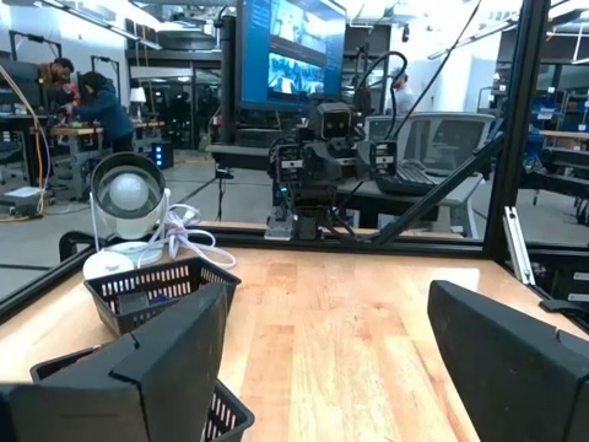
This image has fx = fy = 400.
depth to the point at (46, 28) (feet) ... 15
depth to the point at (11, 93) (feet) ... 12
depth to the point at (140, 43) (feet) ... 17
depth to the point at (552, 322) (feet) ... 2
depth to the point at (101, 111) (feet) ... 12
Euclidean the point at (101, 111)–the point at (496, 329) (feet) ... 14
